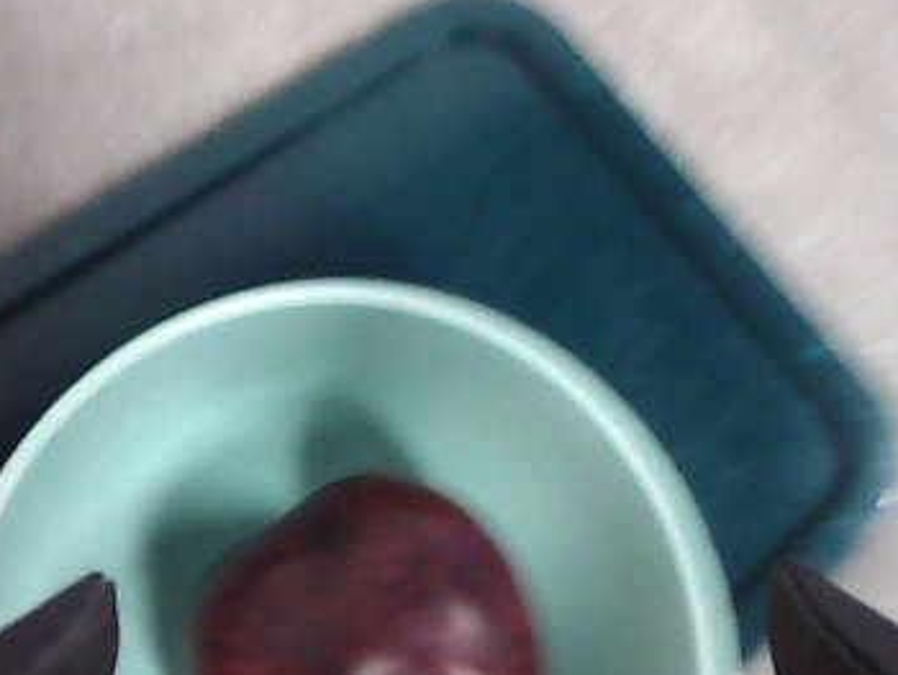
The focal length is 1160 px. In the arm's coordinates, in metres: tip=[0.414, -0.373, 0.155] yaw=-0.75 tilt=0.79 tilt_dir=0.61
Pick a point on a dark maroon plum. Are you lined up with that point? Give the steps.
Dark maroon plum: pixel (368, 666)
Where the gripper would land if lowered straight down: (372, 671)
Error right in the image ≈ -0.001 m
Error up in the image ≈ 0.001 m
Image right, in the arm's axes = (cos(yaw), sin(yaw)) = (cos(-0.75), sin(-0.75)) = (0.732, -0.682)
Image up, in the arm's axes = (-sin(yaw), cos(yaw)) = (0.682, 0.732)
Move = error right · image right + error up · image up = -0.001 · (0.732, -0.682) + 0.001 · (0.682, 0.732) = (0.000, 0.001) m
New position = tip + move = (0.414, -0.373) + (0.000, 0.001) = (0.414, -0.372) m
Distance to move = √(0.000² + 0.001²) = 0.001 m
Lined up (within 0.02 m)? 0.001 < 0.02, so yes
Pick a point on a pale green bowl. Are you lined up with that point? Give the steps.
Pale green bowl: pixel (283, 388)
Where the gripper would land if lowered straight down: (372, 671)
Error right in the image ≈ -0.014 m
Error up in the image ≈ 0.054 m
Image right, in the arm's axes = (cos(yaw), sin(yaw)) = (cos(-0.75), sin(-0.75)) = (0.732, -0.682)
Image up, in the arm's axes = (-sin(yaw), cos(yaw)) = (0.682, 0.732)
Move = error right · image right + error up · image up = -0.014 · (0.732, -0.682) + 0.054 · (0.682, 0.732) = (0.027, 0.049) m
New position = tip + move = (0.414, -0.373) + (0.027, 0.049) = (0.441, -0.324) m
Distance to move = √(0.027² + 0.049²) = 0.056 m
Lined up (within 0.02 m)? 0.056 ≥ 0.02, so no
